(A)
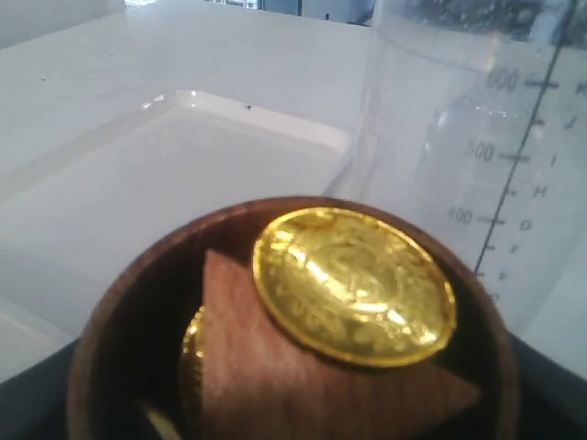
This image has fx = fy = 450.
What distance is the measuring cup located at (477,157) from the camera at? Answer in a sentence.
That's 123 mm.
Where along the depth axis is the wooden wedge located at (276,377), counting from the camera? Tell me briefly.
Roughly 66 mm.
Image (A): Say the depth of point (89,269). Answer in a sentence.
I'd estimate 231 mm.
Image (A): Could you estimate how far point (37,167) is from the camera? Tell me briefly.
295 mm.
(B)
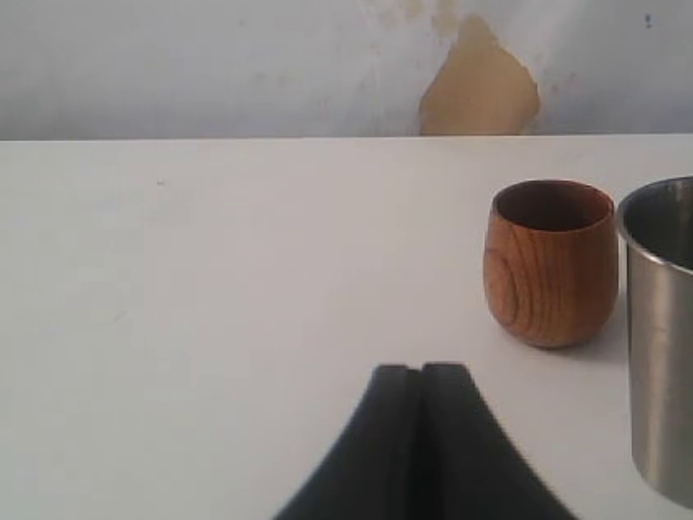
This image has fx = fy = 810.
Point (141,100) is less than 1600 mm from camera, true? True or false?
True.
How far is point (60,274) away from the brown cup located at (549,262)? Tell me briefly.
321 mm or so.
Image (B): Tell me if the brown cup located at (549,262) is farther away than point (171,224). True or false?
False.
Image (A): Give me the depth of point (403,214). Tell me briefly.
148 mm or so.
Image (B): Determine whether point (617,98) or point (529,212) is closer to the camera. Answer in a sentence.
The closer one is point (529,212).
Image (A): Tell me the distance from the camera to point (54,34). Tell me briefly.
Maybe 552 mm.
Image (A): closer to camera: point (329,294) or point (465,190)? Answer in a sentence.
That would be point (329,294).
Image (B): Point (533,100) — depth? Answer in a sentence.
Point (533,100) sits about 717 mm away.
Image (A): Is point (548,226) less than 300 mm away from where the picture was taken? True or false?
True.
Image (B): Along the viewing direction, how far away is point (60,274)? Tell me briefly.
548 mm, roughly.
